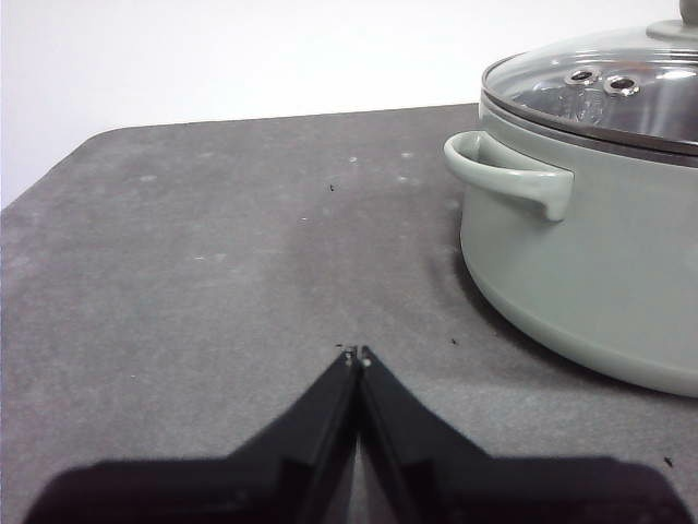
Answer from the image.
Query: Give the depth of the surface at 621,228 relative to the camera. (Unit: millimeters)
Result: Around 222 mm.
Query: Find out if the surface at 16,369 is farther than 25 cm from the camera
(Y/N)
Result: Y
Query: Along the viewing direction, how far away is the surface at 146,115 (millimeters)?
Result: Roughly 745 mm from the viewpoint.
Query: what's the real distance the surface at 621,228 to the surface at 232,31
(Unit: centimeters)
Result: Somewhere around 63.8 cm.
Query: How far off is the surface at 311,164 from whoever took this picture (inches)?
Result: I'd say 22.9 in.
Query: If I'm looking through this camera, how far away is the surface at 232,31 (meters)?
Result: Depth: 0.698 m.
